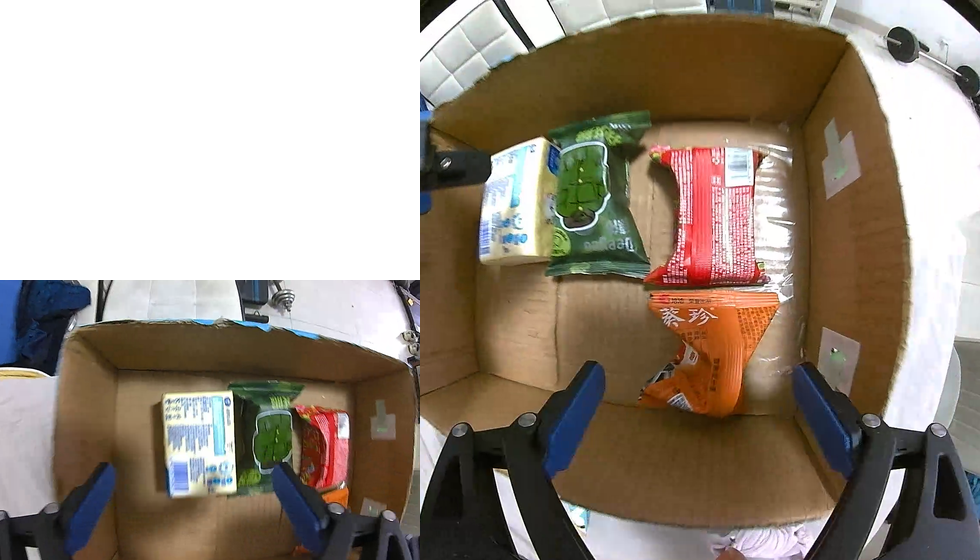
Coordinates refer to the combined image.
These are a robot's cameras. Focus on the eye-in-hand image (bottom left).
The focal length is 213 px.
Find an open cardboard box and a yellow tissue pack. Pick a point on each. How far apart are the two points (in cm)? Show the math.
Open cardboard box: pixel (87, 390), depth ≈ 15.0 cm
Yellow tissue pack: pixel (199, 444), depth ≈ 16.8 cm
Offset in the image plane ≈ 9.7 cm
Depth offset = 16.8 - 15.0 = 1.8 cm
Total distance = √(offset in the image plane² + depth offset²) = √(9.7² + 1.8²) = 9.9 cm
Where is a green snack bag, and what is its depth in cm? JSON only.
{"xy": [266, 435], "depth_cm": 17.4}
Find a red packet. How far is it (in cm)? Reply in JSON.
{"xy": [324, 445], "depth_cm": 18.3}
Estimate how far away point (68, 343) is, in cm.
11.8
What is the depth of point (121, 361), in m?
0.188
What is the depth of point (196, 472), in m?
0.167
